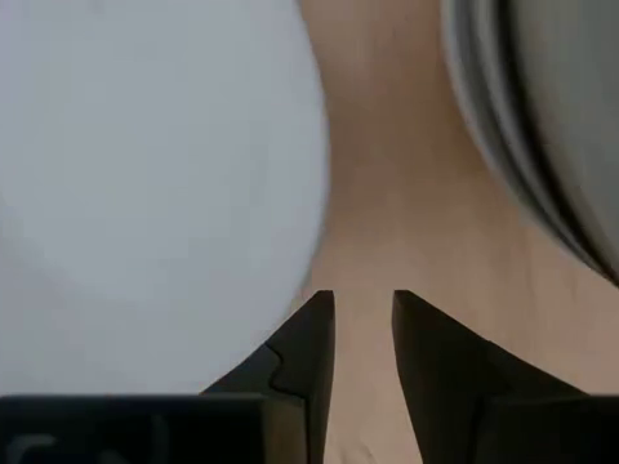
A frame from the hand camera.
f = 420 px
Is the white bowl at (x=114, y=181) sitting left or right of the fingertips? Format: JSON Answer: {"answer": "left"}
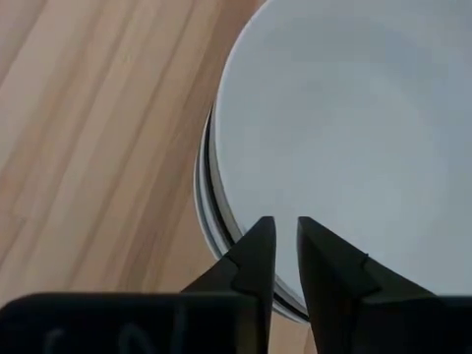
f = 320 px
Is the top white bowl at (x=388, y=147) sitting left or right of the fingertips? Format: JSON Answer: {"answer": "right"}
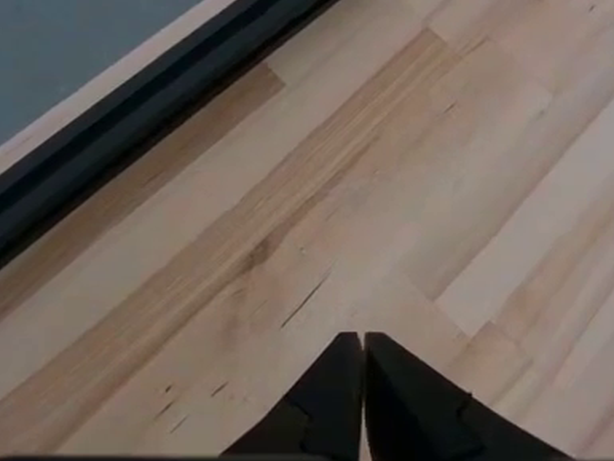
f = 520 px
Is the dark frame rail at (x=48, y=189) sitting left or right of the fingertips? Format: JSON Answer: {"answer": "left"}
